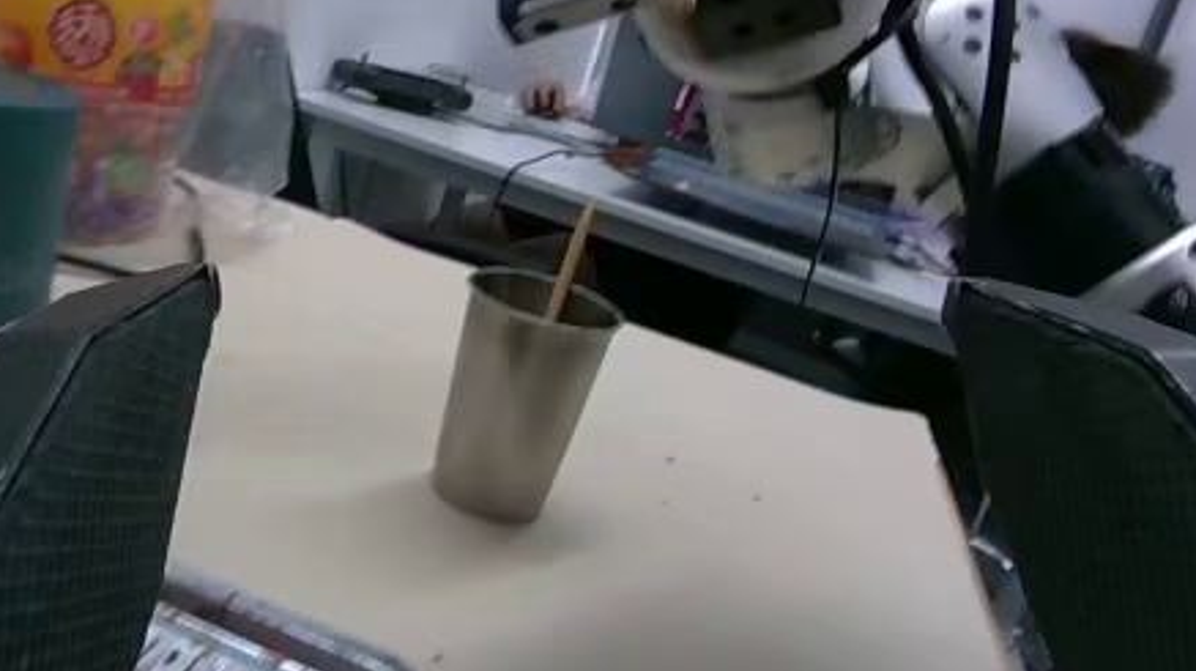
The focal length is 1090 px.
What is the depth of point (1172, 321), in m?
0.343
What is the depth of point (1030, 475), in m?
0.087
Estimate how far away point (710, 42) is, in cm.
31.1
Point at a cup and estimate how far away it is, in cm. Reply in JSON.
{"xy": [524, 387], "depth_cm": 39.9}
